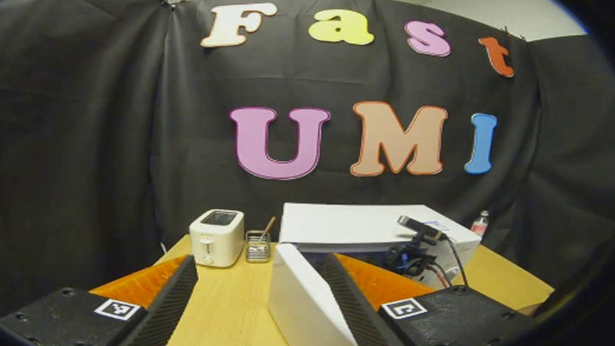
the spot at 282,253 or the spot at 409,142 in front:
the spot at 282,253
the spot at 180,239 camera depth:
842mm
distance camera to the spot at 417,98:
787mm
